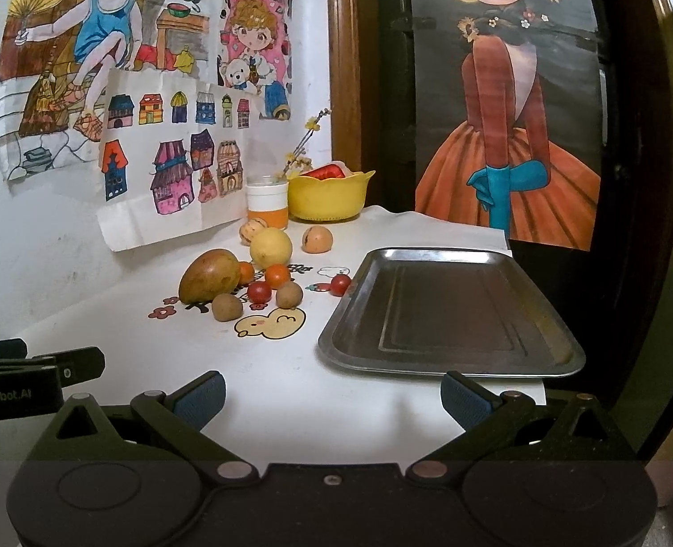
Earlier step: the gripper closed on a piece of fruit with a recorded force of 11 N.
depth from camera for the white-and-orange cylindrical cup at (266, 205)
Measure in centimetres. 60.7 centimeters
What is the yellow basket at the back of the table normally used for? It is normally used for holding or carrying items such as fruit.
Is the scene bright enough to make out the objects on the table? Yes, the tabletop is lit well enough for the objects on it to be seen clearly.
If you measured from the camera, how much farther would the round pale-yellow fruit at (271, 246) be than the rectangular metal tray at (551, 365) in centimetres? 22.6 centimeters
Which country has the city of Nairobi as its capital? Nairobi is the capital of Kenya.
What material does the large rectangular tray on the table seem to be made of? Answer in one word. Metal
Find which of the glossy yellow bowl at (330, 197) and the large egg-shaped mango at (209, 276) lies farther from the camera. the glossy yellow bowl
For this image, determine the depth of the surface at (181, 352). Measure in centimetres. 25.5 centimeters
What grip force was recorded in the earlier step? 11 N
